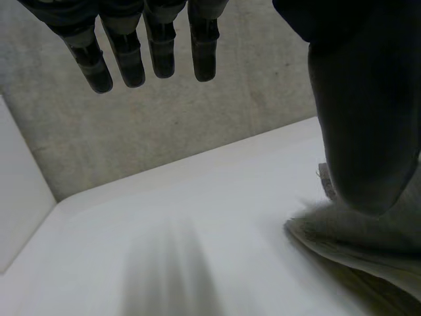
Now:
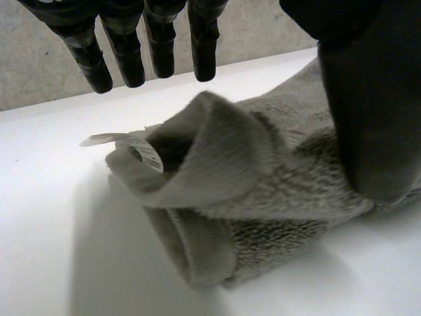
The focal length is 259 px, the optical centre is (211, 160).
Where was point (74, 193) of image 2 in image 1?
[282, 270]
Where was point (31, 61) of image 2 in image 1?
[164, 131]
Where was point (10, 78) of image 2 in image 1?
[150, 145]
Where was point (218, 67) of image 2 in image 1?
[315, 117]
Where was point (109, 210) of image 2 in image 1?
[329, 291]
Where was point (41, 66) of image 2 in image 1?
[171, 133]
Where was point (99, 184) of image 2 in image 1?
[299, 262]
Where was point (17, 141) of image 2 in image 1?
[186, 209]
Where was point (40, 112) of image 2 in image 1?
[179, 175]
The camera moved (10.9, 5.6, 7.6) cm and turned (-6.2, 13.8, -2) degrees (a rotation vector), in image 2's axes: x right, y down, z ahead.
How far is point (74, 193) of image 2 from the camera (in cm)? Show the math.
Same point in image 1: (282, 270)
Lens distortion: small
Without the rotation = (282, 270) rotated by (6.2, -13.8, 2) degrees = (213, 236)
Disparity in x = 213 - 74 = 139 px
Pixels from centre = 213 - 211 = 2 px
Depth = (focal length * move right - pixels from centre * move ahead) / disparity = (259 * 10.9 - 2 * 7.6) / 139 = (2823.1 - 15.2) / 139 = 2807.9 / 139 = 20.2 cm
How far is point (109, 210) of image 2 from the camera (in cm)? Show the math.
Same point in image 1: (329, 291)
Lens distortion: small
Without the rotation = (329, 291) rotated by (6.2, -13.8, 2) degrees = (253, 252)
Disparity in x = 253 - 109 = 144 px
Pixels from centre = 253 - 211 = 42 px
Depth = (focal length * move right - pixels from centre * move ahead) / disparity = (259 * 10.9 - 42 * 7.6) / 144 = (2823.1 - 319.2) / 144 = 2503.9 / 144 = 17.4 cm
